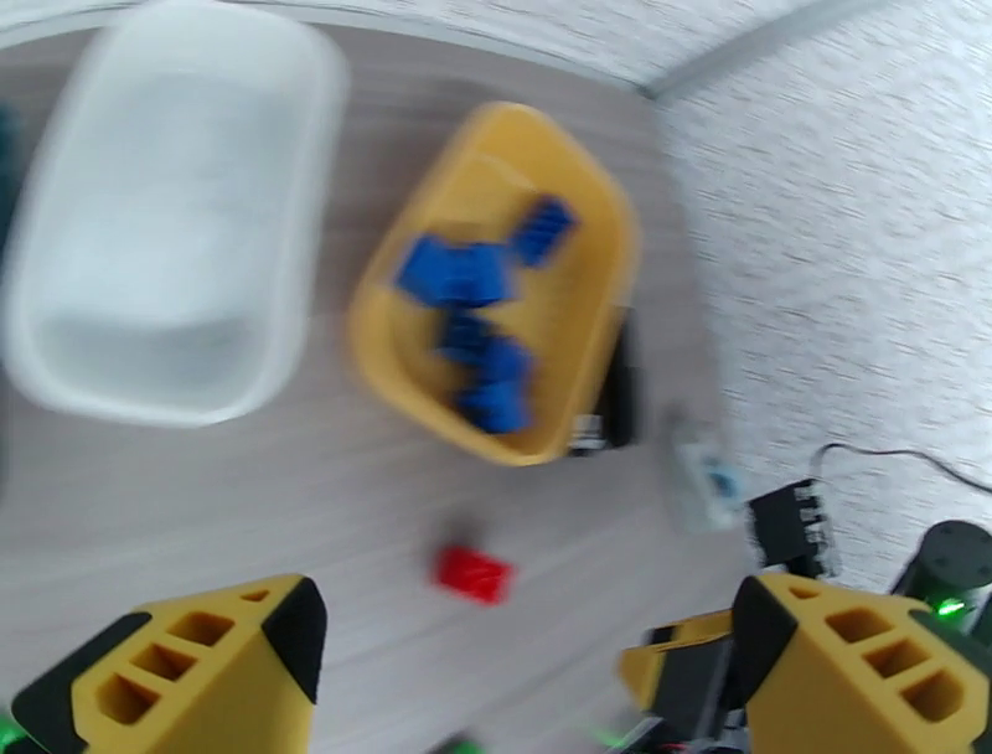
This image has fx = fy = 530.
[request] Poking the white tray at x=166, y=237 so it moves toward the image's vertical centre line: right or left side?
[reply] left
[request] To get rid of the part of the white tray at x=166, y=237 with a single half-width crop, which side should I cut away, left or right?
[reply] left
